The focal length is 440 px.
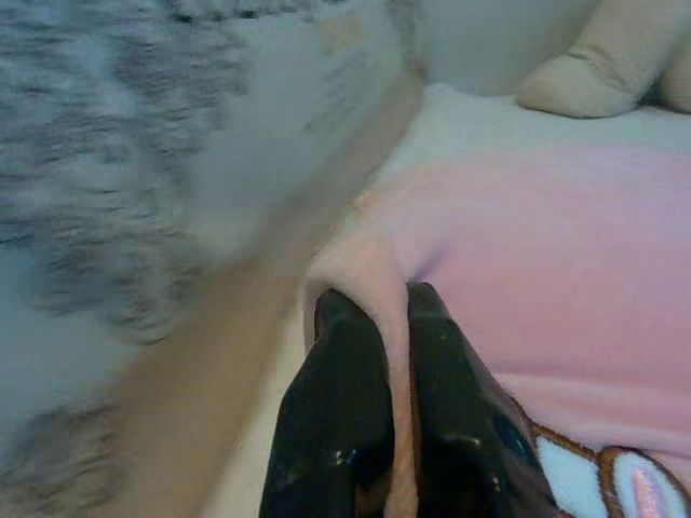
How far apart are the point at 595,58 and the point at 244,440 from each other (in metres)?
1.024

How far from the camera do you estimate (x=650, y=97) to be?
95.9 cm

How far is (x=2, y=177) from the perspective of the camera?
0.631 ft

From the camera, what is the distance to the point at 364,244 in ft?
0.268

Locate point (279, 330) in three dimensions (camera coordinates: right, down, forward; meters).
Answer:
(-0.061, 0.062, 0.379)

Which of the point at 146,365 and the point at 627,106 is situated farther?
the point at 627,106

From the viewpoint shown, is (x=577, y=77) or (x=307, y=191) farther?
(x=577, y=77)

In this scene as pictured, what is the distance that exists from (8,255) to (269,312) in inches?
8.27

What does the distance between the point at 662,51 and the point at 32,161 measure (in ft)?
3.542

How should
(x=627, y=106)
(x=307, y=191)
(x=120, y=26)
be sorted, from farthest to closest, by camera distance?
(x=627, y=106)
(x=307, y=191)
(x=120, y=26)

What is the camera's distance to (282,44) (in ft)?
1.348

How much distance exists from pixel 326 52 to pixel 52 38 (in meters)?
0.339

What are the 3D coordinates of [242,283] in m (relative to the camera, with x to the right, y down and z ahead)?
(-0.089, 0.021, 0.365)

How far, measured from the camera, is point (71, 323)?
22.3cm

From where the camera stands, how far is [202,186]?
1.039 ft

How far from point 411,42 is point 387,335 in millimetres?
926

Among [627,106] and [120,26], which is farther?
[627,106]

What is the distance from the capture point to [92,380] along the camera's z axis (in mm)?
235

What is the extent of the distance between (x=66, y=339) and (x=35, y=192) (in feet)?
0.241

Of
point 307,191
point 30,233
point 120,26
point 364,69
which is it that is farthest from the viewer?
point 364,69

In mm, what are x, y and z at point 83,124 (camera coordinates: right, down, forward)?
(-139, -70, 228)

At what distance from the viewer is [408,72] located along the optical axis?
0.857m

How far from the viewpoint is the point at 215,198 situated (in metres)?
0.330
